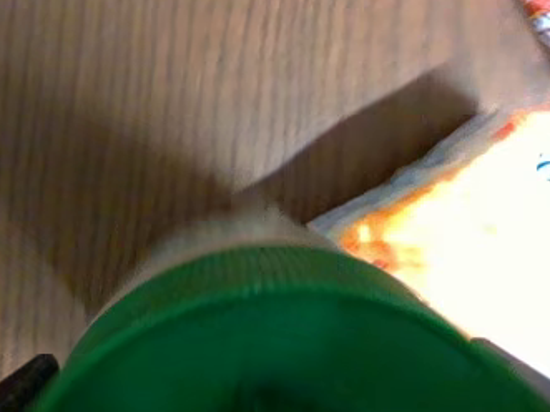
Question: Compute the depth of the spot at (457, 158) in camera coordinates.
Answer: 15.5 centimeters

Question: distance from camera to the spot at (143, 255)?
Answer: 15.5 centimeters

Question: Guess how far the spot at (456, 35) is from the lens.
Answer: 16.7 centimeters

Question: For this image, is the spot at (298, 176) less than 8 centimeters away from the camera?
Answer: no

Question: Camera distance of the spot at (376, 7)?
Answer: 15.9 centimeters

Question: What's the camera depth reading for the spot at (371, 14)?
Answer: 15.9 centimeters

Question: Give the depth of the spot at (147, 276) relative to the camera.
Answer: 15.4 centimeters

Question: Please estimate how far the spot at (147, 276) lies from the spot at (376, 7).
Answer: 10.3 centimeters

